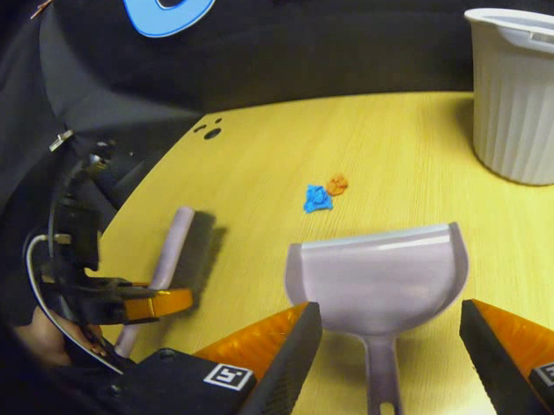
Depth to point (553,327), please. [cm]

15.8 cm.

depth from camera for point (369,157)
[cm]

45.3 cm.

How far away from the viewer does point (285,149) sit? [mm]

552 mm.

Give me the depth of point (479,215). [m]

0.293 m.

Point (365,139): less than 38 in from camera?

Yes.

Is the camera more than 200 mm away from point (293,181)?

Yes.

